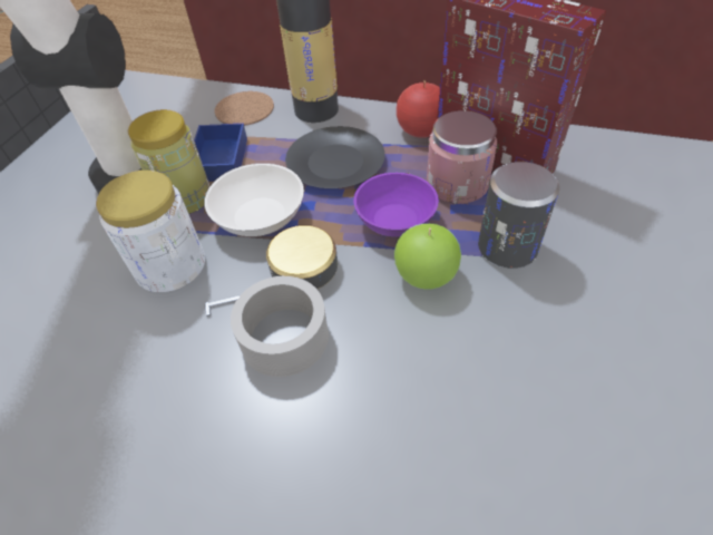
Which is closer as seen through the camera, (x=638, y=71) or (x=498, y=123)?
(x=498, y=123)

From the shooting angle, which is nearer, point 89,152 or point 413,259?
point 413,259

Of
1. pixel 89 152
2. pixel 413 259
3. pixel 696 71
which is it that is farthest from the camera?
pixel 696 71

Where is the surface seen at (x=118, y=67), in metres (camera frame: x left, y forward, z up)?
(0.298, 0.629, 0.250)

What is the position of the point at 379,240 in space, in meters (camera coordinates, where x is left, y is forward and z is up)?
(-0.030, 0.656, 0.036)

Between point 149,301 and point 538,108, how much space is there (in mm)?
529

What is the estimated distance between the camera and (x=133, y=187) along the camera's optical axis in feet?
1.814

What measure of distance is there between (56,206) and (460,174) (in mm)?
577

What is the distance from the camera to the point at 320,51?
2.455ft

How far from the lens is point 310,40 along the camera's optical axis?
730mm

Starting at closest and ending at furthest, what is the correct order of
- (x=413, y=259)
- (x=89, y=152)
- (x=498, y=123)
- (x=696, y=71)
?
(x=413, y=259), (x=498, y=123), (x=89, y=152), (x=696, y=71)

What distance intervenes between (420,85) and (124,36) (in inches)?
88.96

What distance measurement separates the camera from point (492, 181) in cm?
55.7

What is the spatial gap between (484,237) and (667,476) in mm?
300

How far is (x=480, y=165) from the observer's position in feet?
2.102

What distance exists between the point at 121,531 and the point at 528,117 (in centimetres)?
62.6

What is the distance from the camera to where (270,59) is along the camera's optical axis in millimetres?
1203

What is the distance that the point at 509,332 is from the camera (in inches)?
21.90

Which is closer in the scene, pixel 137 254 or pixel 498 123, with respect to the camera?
pixel 137 254

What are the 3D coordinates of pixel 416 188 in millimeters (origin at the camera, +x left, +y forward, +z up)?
(-81, 681, 106)

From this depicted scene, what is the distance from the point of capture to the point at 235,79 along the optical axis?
50.25 inches

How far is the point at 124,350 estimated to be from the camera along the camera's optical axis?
1.855 ft

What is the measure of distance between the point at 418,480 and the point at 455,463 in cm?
3.9
